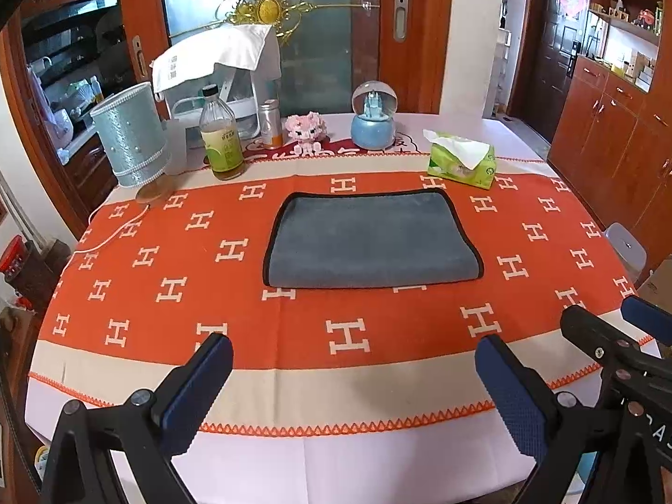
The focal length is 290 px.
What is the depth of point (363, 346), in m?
0.327
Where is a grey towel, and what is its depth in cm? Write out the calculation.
Pixel: (374, 241)
Endpoints: (268, 243), (466, 236)
Span in pixels = √((466 - 268)² + (243 - 236)²) = 198 px
True span ≈ 29.8 cm
Depth = focal length × true span / span in pixels = 290 × 29.8 / 198 = 43.6 cm
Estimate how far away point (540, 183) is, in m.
0.555
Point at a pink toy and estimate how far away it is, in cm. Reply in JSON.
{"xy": [306, 128], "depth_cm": 58.2}
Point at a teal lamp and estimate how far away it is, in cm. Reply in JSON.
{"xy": [134, 138], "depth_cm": 38.5}
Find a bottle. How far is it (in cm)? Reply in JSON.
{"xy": [221, 138], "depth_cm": 47.9}
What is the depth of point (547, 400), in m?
0.064
